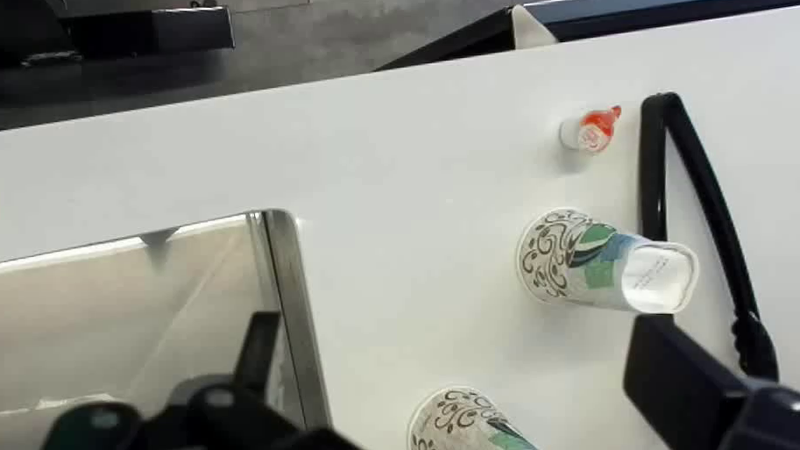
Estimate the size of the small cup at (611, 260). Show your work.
True size ~ 13.0 cm
Endpoints: (519, 250), (697, 271)
Size in pixels = sqrt((697 - 519)**2 + (271 - 250)**2) = 179 px
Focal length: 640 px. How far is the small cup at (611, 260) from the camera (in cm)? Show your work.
Distance = focal length * true size / size in pixels = 640 * 13.0 / 179 = 46.5 cm
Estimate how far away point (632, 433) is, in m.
0.596
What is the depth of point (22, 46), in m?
1.098
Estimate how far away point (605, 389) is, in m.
0.580
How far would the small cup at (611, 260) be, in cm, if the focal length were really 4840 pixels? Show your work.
Distance = focal length * true size / size in pixels = 4840 * 13.0 / 179 = 351.5 cm
